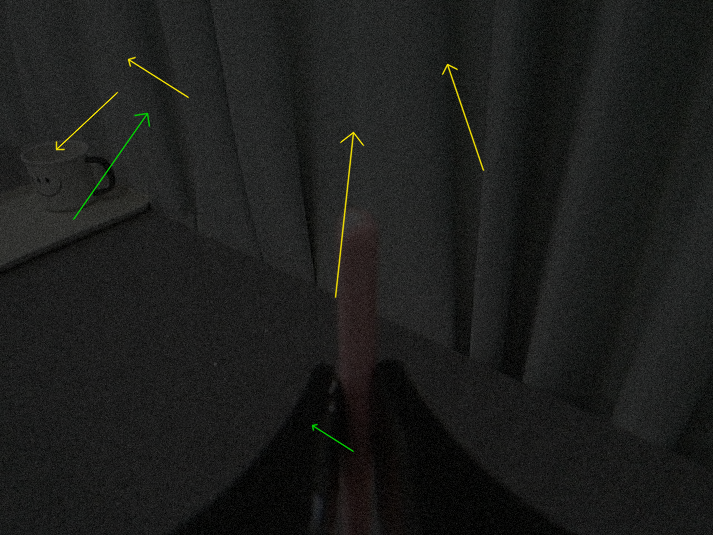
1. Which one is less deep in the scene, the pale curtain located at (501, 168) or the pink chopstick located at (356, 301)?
It's the pink chopstick.
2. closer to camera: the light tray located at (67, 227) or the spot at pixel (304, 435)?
The spot at pixel (304, 435) is closer.
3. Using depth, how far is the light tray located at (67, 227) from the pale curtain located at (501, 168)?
About 656 millimetres.
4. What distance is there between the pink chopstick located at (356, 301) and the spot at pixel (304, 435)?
It comes to 25 millimetres.
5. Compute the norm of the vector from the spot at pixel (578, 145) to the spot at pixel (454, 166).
Approximately 113 millimetres.
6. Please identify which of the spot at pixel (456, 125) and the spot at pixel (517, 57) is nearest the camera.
The spot at pixel (517, 57).
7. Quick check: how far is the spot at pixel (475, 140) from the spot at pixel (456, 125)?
That's roughly 22 millimetres.
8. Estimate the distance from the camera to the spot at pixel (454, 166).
The camera is 509 millimetres from the spot at pixel (454, 166).
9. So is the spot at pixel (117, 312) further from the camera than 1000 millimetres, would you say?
no
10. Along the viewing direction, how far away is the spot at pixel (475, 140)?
495 millimetres.
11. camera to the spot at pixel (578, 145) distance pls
430 millimetres from the camera.
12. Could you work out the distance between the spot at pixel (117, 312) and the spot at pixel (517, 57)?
They're about 516 millimetres apart.
